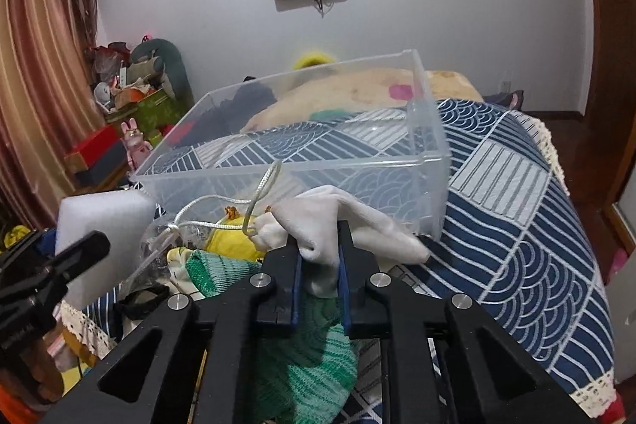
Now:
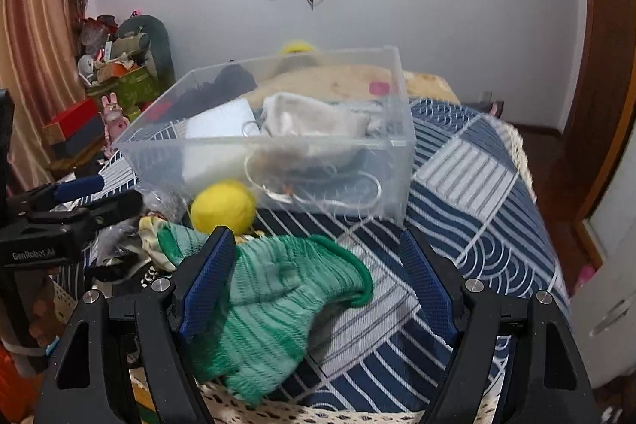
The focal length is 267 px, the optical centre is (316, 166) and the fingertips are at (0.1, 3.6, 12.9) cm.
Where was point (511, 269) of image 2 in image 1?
[551, 275]
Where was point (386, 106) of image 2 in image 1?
[411, 112]
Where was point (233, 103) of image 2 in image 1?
[254, 120]
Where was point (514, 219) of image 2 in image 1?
[553, 221]
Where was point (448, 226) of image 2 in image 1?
[486, 236]
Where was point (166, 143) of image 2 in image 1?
[187, 173]
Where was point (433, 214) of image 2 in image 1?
[470, 225]
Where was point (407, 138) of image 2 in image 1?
[442, 152]
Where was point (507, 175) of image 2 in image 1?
[541, 175]
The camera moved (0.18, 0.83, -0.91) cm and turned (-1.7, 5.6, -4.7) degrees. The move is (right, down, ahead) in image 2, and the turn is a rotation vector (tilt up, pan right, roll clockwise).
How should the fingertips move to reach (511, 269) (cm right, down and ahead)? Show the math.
Same point in image 1: (551, 275)
Lens distortion: too large to triangulate
Estimated depth: about 13.1 cm
Right of the camera: about 12.9 cm
Down from the camera: about 6.8 cm
From the fingertips = (right, down, depth) - fingertips = (12.9, 6.8, 13.1) - (0.1, 3.6, 12.9) = (12.8, 3.2, 0.2) cm
Between the fingers? no
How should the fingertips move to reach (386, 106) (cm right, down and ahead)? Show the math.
Same point in image 1: (411, 112)
Lens distortion: small
With the camera's turn undone = (411, 112) rotated by (1.7, -5.6, 4.7) degrees = (387, 112)
Parallax in y = 112 - 106 = 6 px, too small to triangulate
Estimated depth: about 27.6 cm
Right of the camera: about 7.6 cm
Down from the camera: about -6.5 cm
From the fingertips = (right, down, depth) - fingertips = (7.6, -6.5, 27.6) - (0.1, 3.6, 12.9) = (7.5, -10.1, 14.7) cm
Between the fingers? no
